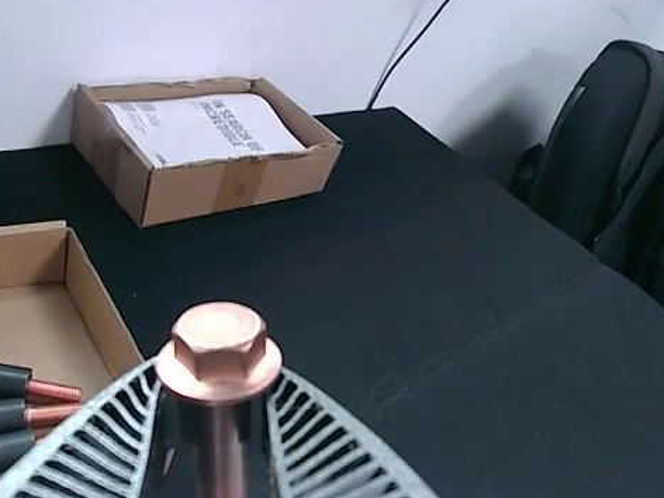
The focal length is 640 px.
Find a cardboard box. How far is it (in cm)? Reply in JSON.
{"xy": [154, 196], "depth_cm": 46.2}
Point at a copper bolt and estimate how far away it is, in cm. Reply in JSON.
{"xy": [220, 362], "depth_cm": 10.7}
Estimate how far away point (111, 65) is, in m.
0.513
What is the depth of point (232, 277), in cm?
46.7
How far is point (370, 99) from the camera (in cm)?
76.2
